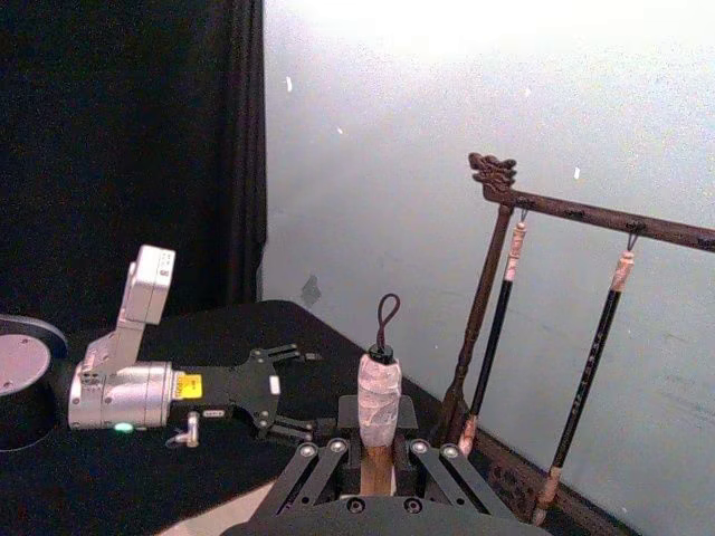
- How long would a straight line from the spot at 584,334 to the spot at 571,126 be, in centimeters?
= 23.4
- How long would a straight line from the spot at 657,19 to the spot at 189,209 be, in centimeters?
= 83.1
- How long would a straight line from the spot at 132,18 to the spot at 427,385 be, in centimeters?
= 81.8
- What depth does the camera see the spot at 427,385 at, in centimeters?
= 69.8
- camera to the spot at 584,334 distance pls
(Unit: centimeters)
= 49.9
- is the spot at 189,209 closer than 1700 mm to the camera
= Yes
